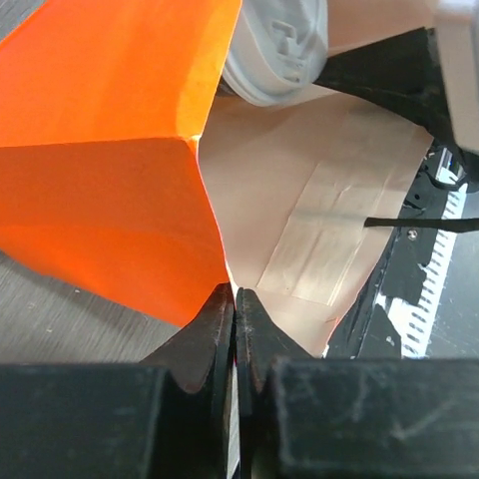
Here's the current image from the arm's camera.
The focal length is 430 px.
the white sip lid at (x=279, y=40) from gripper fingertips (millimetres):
130
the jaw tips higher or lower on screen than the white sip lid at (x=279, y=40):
lower
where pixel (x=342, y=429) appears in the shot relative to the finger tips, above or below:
below
